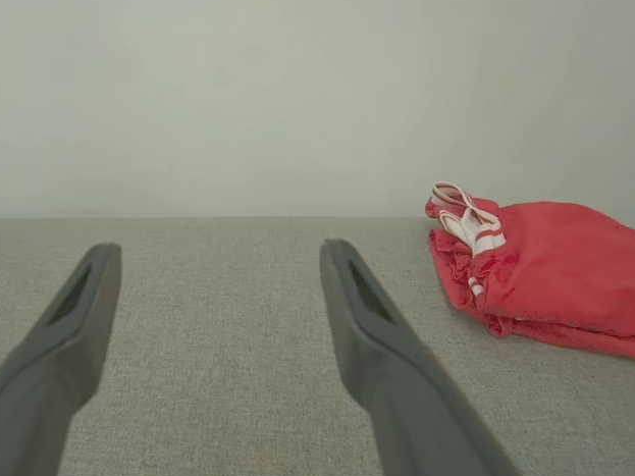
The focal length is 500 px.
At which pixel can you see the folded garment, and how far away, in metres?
[603,287], 0.329 metres

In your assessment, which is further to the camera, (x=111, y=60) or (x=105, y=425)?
(x=111, y=60)

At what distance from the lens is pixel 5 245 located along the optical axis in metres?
0.40

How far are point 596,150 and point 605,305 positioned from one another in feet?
1.20

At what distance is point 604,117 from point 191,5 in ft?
1.56

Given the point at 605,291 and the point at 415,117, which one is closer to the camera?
the point at 605,291

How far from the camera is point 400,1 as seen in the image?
1.778ft

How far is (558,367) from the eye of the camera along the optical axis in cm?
30.6

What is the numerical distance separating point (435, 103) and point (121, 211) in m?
0.41

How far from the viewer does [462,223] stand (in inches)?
15.72

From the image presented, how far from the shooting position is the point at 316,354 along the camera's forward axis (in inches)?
11.78

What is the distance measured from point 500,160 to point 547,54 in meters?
0.12

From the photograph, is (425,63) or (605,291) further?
(425,63)

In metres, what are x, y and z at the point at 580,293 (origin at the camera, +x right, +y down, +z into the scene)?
(0.156, 0.033, 0.323)

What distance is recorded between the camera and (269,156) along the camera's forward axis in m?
0.61

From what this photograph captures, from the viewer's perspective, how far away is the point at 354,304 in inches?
3.70

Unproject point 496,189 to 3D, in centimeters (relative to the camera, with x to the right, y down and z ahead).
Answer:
(21.2, -5.9, 63.8)

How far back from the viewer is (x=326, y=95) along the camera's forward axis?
0.58 meters
